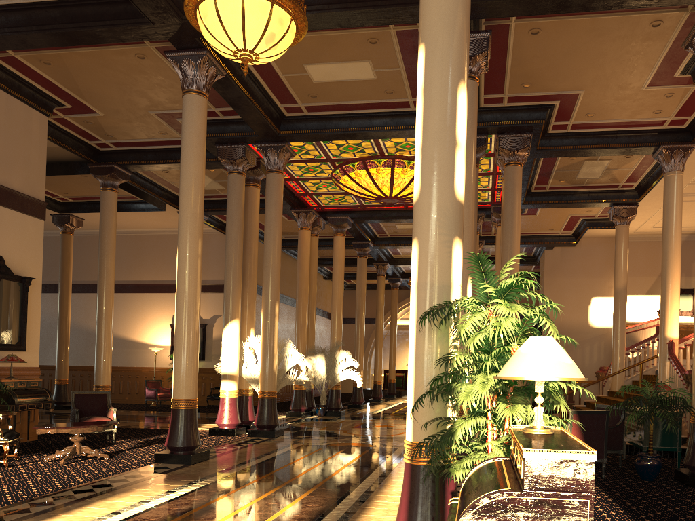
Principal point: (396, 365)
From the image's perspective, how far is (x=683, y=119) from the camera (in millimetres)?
11100

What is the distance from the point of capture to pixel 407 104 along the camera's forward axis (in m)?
10.7

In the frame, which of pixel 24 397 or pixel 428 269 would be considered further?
pixel 24 397

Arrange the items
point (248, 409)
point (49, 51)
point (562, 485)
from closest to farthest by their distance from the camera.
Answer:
1. point (562, 485)
2. point (49, 51)
3. point (248, 409)

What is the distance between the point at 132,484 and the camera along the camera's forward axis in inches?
271

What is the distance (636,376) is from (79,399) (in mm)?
13224

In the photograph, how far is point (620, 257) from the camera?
51.9 ft

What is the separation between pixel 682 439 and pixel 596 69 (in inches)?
248

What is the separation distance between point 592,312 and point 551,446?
20355mm

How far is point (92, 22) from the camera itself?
787 cm

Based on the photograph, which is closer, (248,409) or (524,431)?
(524,431)

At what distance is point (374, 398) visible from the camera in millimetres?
24886

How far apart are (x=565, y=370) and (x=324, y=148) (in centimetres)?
1157

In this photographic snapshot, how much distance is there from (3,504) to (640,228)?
19.6 m

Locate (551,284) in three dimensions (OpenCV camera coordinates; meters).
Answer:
(5.72, -2.96, 21.58)

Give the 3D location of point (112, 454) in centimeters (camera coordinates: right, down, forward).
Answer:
(-439, 139, 923)

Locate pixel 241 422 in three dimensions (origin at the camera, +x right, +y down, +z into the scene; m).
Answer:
(-3.27, 1.24, 12.78)

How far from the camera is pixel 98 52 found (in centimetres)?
909

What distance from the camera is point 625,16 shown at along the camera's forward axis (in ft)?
26.0

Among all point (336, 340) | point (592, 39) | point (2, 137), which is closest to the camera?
point (592, 39)

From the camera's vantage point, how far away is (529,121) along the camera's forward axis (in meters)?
10.7

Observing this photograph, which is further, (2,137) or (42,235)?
(42,235)

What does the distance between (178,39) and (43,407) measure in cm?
632
